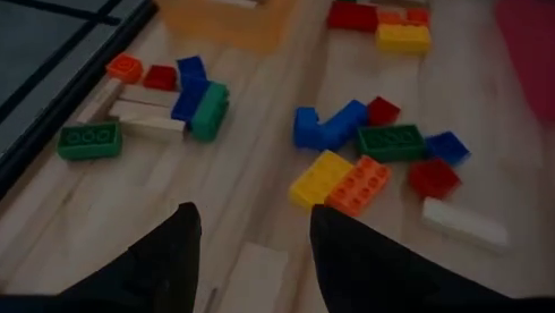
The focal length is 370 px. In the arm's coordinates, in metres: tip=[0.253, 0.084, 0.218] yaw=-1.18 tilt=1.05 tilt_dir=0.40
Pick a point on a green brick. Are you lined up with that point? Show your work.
Green brick: pixel (86, 141)
Going straight down, the gripper lands: below the image
Error right in the image ≈ -0.166 m
Error up in the image ≈ 0.212 m
Image right, in the arm's axes = (cos(yaw), sin(yaw)) = (cos(-1.18), sin(-1.18)) = (0.381, -0.925)
Image up, in the arm's axes = (-sin(yaw), cos(yaw)) = (0.925, 0.381)
Move = error right × image right + error up × image up = -0.166 × (0.381, -0.925) + 0.212 × (0.925, 0.381) = (0.133, 0.234) m
Target = tip + move = (0.253, 0.084) + (0.133, 0.234) = (0.386, 0.318) m
Length of the move = √(0.133² + 0.234²) = 0.269 m
Lined up (within 0.02 m)? 0.269 ≥ 0.02, so no
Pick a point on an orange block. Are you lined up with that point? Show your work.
Orange block: pixel (351, 196)
Going straight down, the gripper lands: below the image
Error right in the image ≈ 0.102 m
Error up in the image ≈ 0.140 m
Image right, in the arm's axes = (cos(yaw), sin(yaw)) = (cos(-1.18), sin(-1.18)) = (0.381, -0.925)
Image up, in the arm's axes = (-sin(yaw), cos(yaw)) = (0.925, 0.381)
Move = error right × image right + error up × image up = 0.102 × (0.381, -0.925) + 0.140 × (0.925, 0.381) = (0.168, -0.041) m
Target = tip + move = (0.253, 0.084) + (0.168, -0.041) = (0.421, 0.043) m
Length of the move = √(0.168² + (-0.041)²) = 0.173 m
Lined up (within 0.02 m)? 0.173 ≥ 0.02, so no
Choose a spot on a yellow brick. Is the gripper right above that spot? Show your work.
Yellow brick: pixel (316, 182)
Going straight down, the gripper lands: below the image
Error right in the image ≈ 0.071 m
Error up in the image ≈ 0.157 m
Image right, in the arm's axes = (cos(yaw), sin(yaw)) = (cos(-1.18), sin(-1.18)) = (0.381, -0.925)
Image up, in the arm's axes = (-sin(yaw), cos(yaw)) = (0.925, 0.381)
Move = error right × image right + error up × image up = 0.071 × (0.381, -0.925) + 0.157 × (0.925, 0.381) = (0.172, -0.006) m
Target = tip + move = (0.253, 0.084) + (0.172, -0.006) = (0.425, 0.078) m
Length of the move = √(0.172² + (-0.006)²) = 0.172 m
Lined up (within 0.02 m)? 0.172 ≥ 0.02, so no
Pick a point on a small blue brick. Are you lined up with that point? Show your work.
Small blue brick: pixel (444, 145)
Going straight down, the gripper lands: below the image
Error right in the image ≈ 0.207 m
Error up in the image ≈ 0.196 m
Image right, in the arm's axes = (cos(yaw), sin(yaw)) = (cos(-1.18), sin(-1.18)) = (0.381, -0.925)
Image up, in the arm's axes = (-sin(yaw), cos(yaw)) = (0.925, 0.381)
Move = error right × image right + error up × image up = 0.207 × (0.381, -0.925) + 0.196 × (0.925, 0.381) = (0.260, -0.117) m
Target = tip + move = (0.253, 0.084) + (0.260, -0.117) = (0.513, -0.033) m
Length of the move = √(0.260² + (-0.117)²) = 0.285 m
Lined up (within 0.02 m)? 0.285 ≥ 0.02, so no
